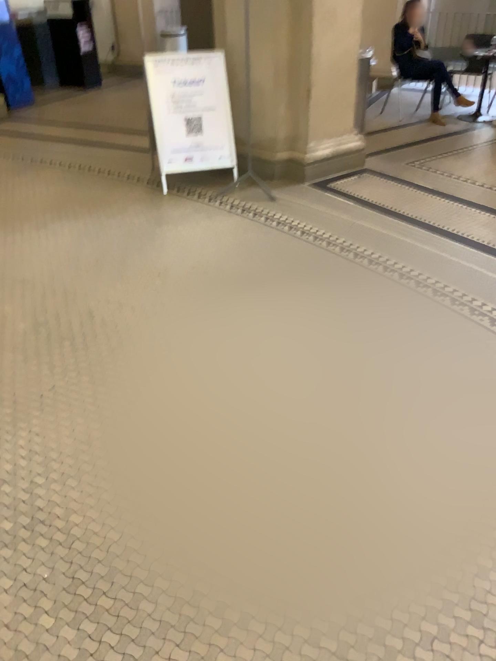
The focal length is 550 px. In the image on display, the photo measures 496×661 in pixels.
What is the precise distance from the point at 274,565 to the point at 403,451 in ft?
2.29

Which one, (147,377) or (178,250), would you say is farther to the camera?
(178,250)

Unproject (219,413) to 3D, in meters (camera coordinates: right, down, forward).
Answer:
(-0.12, 0.36, 2.31)

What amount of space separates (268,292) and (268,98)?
7.51ft

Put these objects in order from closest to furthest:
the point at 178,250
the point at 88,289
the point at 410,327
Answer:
the point at 410,327
the point at 88,289
the point at 178,250

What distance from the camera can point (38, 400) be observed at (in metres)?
2.39

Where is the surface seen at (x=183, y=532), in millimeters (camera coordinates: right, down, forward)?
(-217, 673, 1820)

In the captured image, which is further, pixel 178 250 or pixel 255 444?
pixel 178 250

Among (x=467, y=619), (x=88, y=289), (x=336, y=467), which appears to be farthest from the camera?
(x=88, y=289)

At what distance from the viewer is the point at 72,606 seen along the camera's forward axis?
1607 mm

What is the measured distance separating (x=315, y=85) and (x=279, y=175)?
81 centimetres

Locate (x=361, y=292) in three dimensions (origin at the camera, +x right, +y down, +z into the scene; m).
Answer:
(0.64, -0.21, 3.12)

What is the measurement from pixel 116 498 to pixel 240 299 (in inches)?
56.5

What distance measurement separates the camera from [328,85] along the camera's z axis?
4906mm

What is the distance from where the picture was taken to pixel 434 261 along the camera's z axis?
342 cm

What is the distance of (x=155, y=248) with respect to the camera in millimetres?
3674

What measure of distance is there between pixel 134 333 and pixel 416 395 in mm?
1401

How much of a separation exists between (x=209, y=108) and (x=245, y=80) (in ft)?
1.34

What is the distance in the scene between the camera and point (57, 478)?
6.64 ft

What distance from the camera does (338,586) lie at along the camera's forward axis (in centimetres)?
164

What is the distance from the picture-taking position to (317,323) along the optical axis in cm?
286

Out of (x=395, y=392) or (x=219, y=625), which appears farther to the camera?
(x=395, y=392)

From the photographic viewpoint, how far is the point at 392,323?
2838mm
